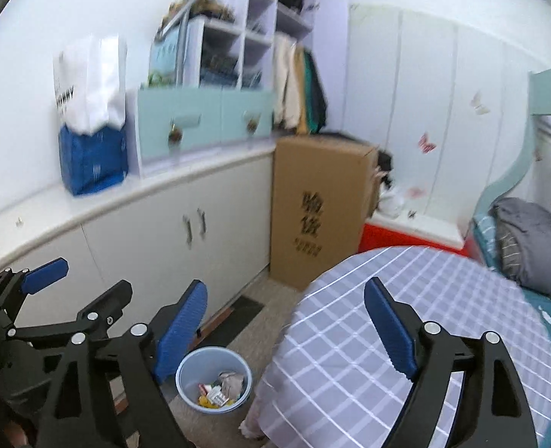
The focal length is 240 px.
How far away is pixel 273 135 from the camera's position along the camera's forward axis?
3.973ft

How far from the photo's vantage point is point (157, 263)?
2.277 feet

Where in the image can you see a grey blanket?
[532,243]

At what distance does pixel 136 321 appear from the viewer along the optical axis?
646mm

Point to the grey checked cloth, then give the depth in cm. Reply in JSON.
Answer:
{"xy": [352, 359], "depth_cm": 25.7}

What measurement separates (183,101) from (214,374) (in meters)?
0.987

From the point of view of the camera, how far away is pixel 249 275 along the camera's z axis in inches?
49.18

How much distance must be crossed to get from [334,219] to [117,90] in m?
0.999

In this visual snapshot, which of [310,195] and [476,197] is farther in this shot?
[476,197]

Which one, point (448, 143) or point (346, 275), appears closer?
point (346, 275)

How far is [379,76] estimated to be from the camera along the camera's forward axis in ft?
3.986

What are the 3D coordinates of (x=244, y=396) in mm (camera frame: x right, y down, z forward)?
(-96, 504, 550)

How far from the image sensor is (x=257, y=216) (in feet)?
3.782

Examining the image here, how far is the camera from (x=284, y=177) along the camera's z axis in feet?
3.588

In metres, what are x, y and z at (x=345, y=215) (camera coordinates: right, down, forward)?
(0.312, -0.036, 1.018)

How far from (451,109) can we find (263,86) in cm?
118.4

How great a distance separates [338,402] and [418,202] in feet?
5.155

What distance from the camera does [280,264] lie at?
1.334m

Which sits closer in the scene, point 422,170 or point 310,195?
point 310,195
